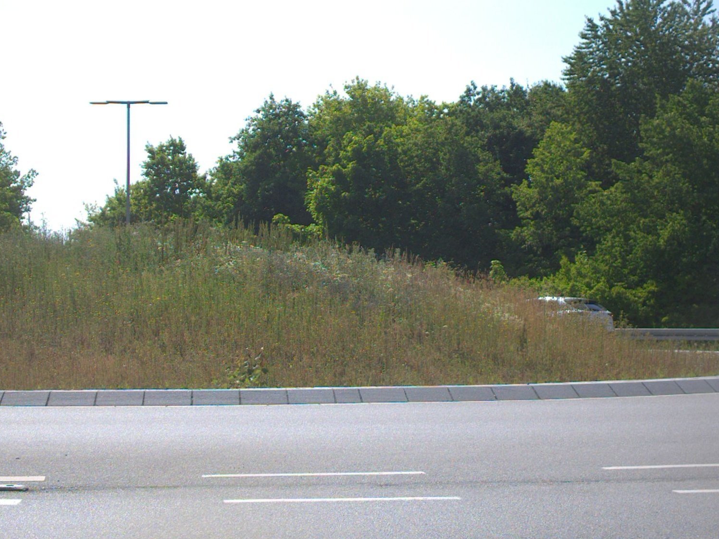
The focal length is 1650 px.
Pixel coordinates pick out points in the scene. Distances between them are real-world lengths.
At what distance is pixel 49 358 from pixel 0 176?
185ft

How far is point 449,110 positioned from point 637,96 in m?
10.3

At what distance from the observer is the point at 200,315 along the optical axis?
2507 cm

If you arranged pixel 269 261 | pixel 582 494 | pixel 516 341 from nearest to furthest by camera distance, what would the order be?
1. pixel 582 494
2. pixel 516 341
3. pixel 269 261

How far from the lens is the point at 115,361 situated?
2261 centimetres

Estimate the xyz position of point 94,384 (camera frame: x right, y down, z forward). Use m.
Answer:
(-3.53, 1.53, 21.85)

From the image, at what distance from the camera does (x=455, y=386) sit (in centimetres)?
1884

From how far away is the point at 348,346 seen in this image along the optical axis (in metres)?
23.6

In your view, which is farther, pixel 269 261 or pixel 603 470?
pixel 269 261

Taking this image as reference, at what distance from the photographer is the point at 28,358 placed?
2359cm

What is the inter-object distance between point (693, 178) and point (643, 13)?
19189 mm

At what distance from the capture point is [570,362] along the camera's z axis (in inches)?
952

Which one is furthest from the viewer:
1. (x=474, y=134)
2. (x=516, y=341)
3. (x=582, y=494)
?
(x=474, y=134)

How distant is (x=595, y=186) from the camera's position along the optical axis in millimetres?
70446

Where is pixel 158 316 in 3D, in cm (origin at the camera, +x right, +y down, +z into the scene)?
(-302, 71, 2469)

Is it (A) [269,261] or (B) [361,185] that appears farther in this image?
(B) [361,185]

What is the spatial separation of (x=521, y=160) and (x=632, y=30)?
339 inches

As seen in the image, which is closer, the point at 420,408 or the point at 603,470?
the point at 603,470

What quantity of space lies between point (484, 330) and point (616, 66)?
52.4 m

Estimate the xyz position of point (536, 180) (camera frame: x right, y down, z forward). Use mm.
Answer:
(7711, -3828, 71935)

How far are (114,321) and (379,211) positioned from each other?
150ft

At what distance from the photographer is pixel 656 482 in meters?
11.6

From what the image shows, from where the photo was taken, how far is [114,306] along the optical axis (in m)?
25.7
